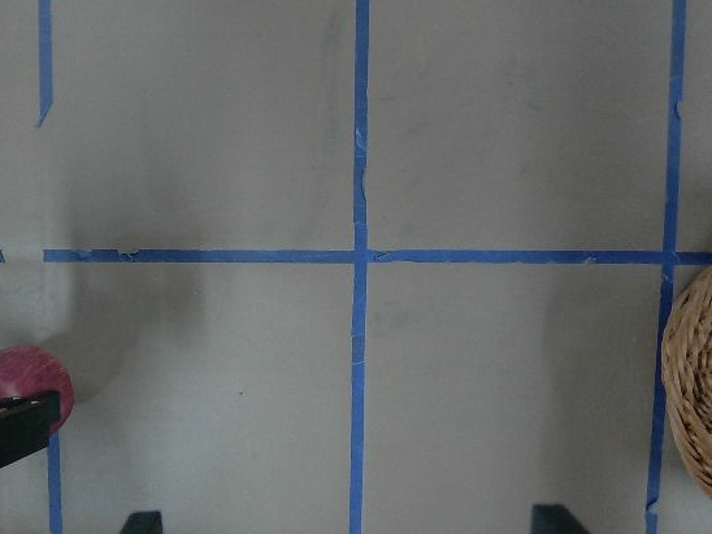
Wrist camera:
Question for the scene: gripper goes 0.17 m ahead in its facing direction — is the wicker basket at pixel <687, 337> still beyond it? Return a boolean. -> True
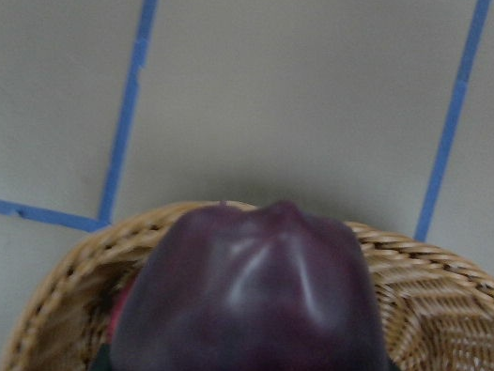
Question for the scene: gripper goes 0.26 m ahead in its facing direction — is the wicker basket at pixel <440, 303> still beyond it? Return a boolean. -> False
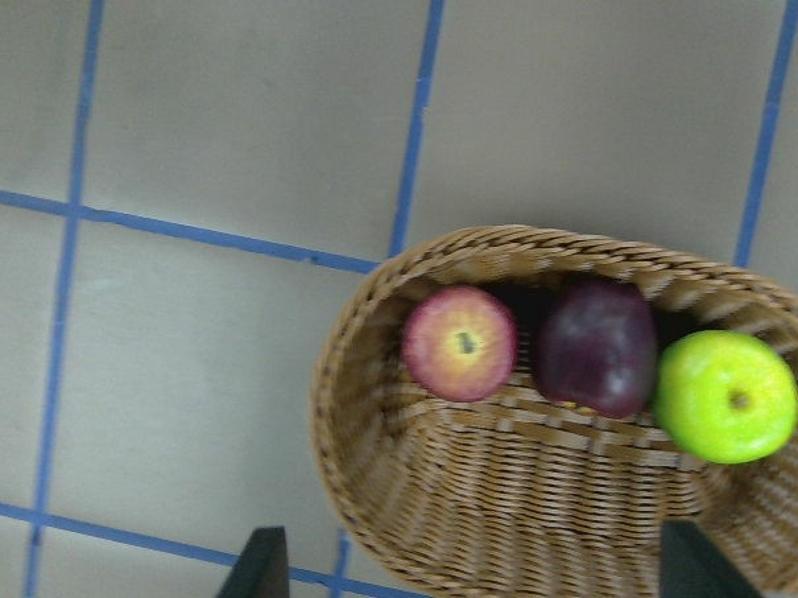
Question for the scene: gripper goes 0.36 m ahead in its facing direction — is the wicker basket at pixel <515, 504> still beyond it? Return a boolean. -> False
